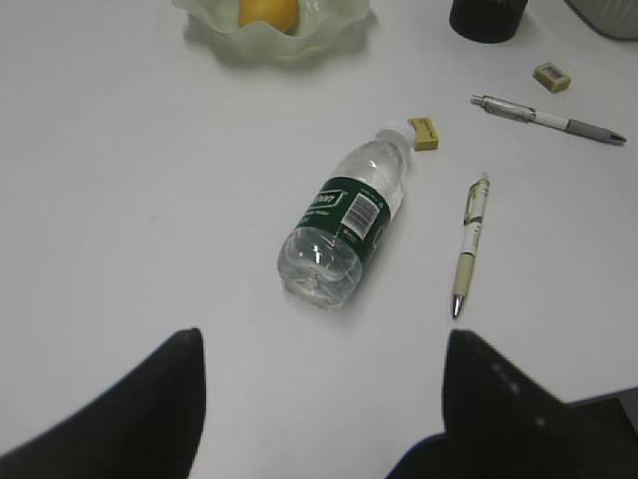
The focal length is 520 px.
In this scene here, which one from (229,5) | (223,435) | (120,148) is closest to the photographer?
(223,435)

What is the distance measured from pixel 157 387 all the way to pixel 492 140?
0.46 meters

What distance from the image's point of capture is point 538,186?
1.513 ft

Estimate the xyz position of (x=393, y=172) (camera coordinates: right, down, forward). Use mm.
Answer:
(57, -51, 400)

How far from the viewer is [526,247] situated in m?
0.42

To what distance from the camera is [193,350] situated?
10.9 cm

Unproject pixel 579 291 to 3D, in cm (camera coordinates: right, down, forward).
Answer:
(19.5, 3.9, 40.1)

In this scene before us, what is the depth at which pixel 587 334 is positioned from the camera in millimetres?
380

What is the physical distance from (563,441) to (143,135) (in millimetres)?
463

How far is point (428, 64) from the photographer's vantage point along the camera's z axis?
0.56m

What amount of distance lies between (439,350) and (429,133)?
0.21 meters

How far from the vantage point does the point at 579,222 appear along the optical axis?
0.44 m

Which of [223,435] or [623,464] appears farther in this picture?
[223,435]

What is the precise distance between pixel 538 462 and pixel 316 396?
11.03 inches

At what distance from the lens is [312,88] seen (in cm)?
52.8

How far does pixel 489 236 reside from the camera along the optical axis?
0.43 metres

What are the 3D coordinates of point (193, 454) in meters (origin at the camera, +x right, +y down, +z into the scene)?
(-0.027, 0.046, 0.114)

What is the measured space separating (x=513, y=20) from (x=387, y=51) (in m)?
0.14

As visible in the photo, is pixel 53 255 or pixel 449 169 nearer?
pixel 53 255

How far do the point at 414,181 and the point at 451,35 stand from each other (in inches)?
9.12

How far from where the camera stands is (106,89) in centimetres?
51.3

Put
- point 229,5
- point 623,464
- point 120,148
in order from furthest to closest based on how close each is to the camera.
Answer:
1. point 229,5
2. point 120,148
3. point 623,464

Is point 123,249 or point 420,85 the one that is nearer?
point 123,249
